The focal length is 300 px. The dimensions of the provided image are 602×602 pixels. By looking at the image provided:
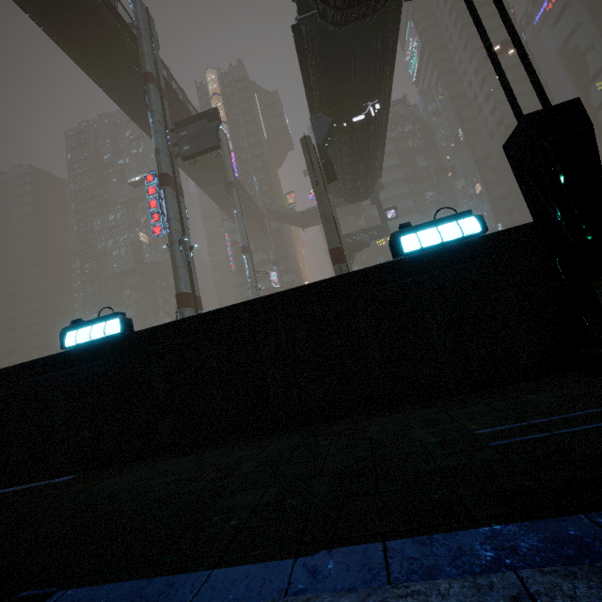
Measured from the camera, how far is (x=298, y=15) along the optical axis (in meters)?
15.5

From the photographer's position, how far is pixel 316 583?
1.22 meters

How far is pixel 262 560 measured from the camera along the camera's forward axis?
4.76ft

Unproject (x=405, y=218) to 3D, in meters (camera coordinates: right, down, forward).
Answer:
(19.46, -15.27, 55.84)

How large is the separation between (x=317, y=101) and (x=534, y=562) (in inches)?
944

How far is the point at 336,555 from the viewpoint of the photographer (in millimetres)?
1359

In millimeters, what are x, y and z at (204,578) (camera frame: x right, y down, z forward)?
(-455, 1307, 1420)

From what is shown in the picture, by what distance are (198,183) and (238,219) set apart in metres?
11.9

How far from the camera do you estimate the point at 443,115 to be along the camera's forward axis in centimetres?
6031

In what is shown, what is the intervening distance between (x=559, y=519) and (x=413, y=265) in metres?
3.44

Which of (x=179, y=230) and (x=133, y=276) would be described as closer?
(x=179, y=230)

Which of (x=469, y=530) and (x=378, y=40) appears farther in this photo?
(x=378, y=40)

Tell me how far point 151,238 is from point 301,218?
118 ft

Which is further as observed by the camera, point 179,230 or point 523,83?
point 523,83

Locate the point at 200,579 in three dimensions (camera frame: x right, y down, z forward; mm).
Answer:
(-470, 1309, 1413)

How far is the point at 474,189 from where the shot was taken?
2240 inches

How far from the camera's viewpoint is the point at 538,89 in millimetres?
3658

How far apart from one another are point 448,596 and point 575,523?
661mm

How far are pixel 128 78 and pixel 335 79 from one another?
20916mm

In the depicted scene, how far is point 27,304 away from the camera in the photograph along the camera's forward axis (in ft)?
247

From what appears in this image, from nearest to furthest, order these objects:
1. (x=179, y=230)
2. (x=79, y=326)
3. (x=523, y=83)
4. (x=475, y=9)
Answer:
(x=475, y=9), (x=79, y=326), (x=179, y=230), (x=523, y=83)

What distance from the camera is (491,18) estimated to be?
57375mm

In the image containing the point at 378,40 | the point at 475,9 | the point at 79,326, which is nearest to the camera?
the point at 475,9
